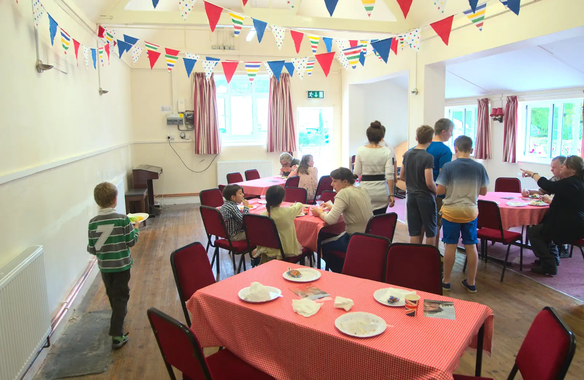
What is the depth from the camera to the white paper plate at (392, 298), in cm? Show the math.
Edge pixels: (373, 296), (415, 292)
Physical size across the view ≈ 23.3 cm
Size in the image = √((415 − 373)² + (296 − 292)²) = 42 px
Focal length ≈ 410 px
Distance = focal length × physical size ÷ size in the image = 410 × 23.3 ÷ 42 = 227.5 cm
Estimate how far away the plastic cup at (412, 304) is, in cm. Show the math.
Edge pixels: (412, 293), (412, 316)
Physical size across the view ≈ 11.5 cm
Size in the image = 316 − 293 = 23 px
Distance = focal length × physical size ÷ size in the image = 410 × 11.5 ÷ 23 = 205.0 cm
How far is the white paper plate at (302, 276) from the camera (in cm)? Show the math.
Edge pixels: (282, 275), (321, 275)
Physical size across the view ≈ 24.3 cm
Size in the image = 321 − 282 = 39 px
Distance = focal length × physical size ÷ size in the image = 410 × 24.3 ÷ 39 = 255.5 cm
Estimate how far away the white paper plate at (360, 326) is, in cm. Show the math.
Edge pixels: (334, 321), (386, 327)
Physical size across the view ≈ 24.3 cm
Size in the image = √((386 − 334)² + (327 − 321)²) = 52 px
Distance = focal length × physical size ÷ size in the image = 410 × 24.3 ÷ 52 = 191.6 cm
